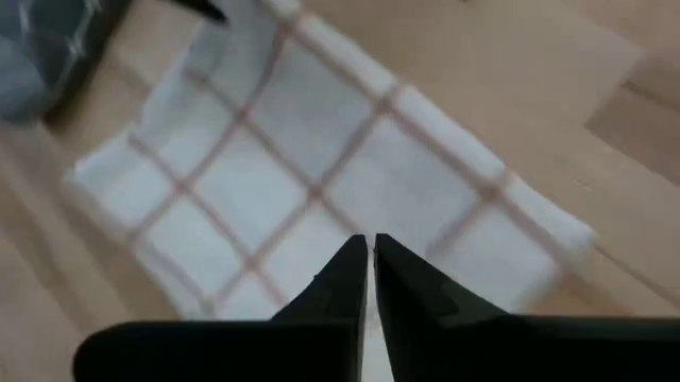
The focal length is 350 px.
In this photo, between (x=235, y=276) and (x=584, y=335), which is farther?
(x=235, y=276)

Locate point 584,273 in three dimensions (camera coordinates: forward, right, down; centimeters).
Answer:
(16.3, 11.8, 3.9)

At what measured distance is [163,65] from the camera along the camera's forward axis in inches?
9.54

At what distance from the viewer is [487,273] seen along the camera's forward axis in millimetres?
175

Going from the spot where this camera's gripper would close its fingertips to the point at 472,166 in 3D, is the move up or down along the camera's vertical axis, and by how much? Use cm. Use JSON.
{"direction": "up", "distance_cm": 3.2}

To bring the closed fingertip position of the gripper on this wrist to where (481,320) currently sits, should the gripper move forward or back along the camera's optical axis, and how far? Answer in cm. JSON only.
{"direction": "back", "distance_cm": 5.3}

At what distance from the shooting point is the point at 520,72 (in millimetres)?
175

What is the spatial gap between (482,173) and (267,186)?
0.12 m

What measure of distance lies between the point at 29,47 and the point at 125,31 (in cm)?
6.5

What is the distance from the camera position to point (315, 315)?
5.8cm

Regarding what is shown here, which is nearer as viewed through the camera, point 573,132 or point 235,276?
point 573,132

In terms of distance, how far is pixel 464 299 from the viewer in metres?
0.06

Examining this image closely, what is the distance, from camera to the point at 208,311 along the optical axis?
22.2 cm

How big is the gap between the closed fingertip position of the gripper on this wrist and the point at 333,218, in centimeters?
9.3

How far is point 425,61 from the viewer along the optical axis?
190mm

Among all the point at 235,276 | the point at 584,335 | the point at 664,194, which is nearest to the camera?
the point at 584,335

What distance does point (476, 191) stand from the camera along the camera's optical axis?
0.18m

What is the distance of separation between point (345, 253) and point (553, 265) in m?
0.13

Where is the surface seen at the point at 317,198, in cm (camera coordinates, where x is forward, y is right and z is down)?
(20.4, -1.3, 0.4)

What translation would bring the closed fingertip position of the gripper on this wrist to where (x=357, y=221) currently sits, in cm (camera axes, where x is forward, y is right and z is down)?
(8.7, 0.0, -0.2)

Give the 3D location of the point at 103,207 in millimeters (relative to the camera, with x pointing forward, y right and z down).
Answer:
(252, -174, 11)

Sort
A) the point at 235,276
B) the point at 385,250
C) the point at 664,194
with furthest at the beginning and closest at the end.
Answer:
1. the point at 235,276
2. the point at 664,194
3. the point at 385,250

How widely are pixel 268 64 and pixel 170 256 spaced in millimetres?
144

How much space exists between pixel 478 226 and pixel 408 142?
2.28 inches

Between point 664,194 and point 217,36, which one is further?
point 217,36

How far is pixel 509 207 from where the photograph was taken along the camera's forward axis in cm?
17.4

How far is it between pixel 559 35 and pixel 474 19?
0.04m
